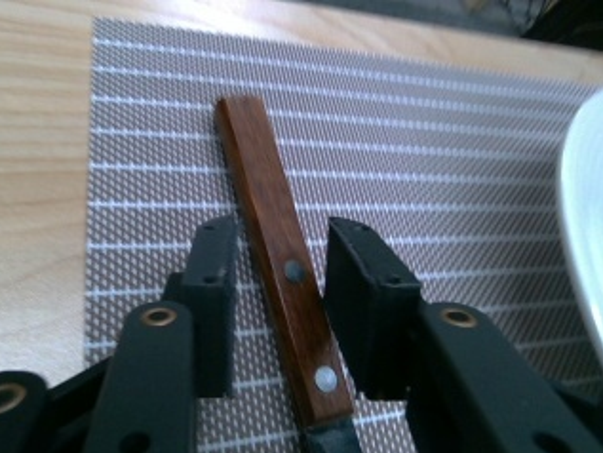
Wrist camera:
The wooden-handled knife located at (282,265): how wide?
Approx. 1.3 cm

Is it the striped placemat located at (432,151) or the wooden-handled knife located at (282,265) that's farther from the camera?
The striped placemat

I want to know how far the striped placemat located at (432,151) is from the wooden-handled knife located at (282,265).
Approx. 10.5 cm

